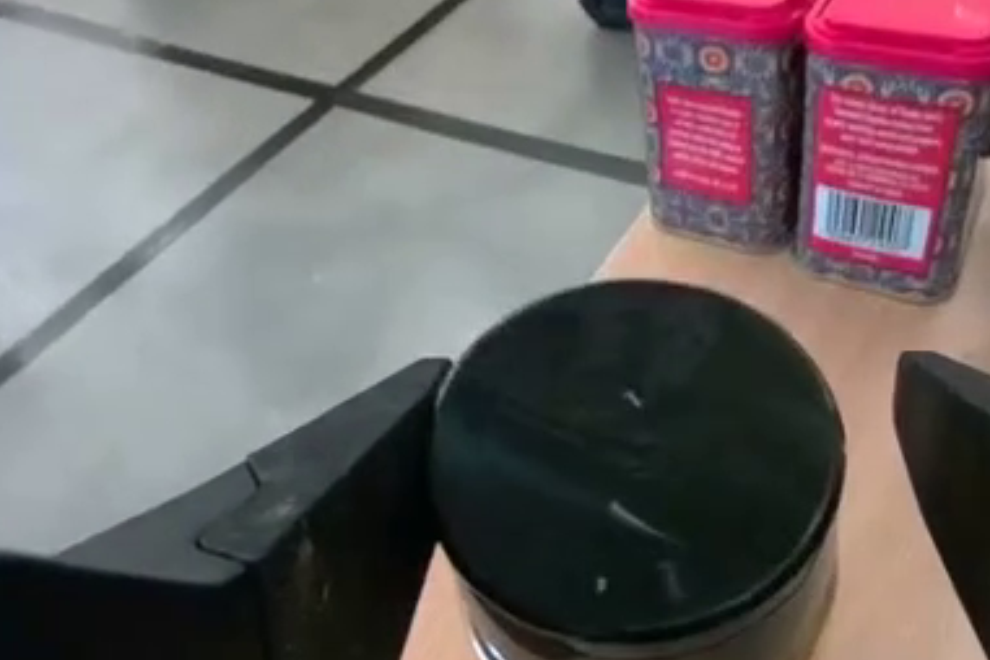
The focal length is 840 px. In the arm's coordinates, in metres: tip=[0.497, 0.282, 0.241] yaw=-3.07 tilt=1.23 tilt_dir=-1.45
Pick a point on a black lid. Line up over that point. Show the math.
Black lid: pixel (637, 461)
Going straight down, the gripper lands at: (667, 389)
Error right in the image ≈ -0.003 m
Error up in the image ≈ -0.021 m
Image right, in the arm's axes = (cos(yaw), sin(yaw)) = (cos(-3.07), sin(-3.07)) = (-0.997, -0.072)
Image up, in the arm's axes = (-sin(yaw), cos(yaw)) = (0.072, -0.997)
Move = error right · image right + error up · image up = -0.003 · (-0.997, -0.072) + (-0.021) · (0.072, -0.997) = (0.001, 0.021) m
New position = tip + move = (0.497, 0.282) + (0.001, 0.021) = (0.498, 0.303) m
Length of the move = √(0.001² + 0.021²) = 0.021 m
Lined up before moving (within 0.02 m)? 0.021 ≥ 0.02, so no
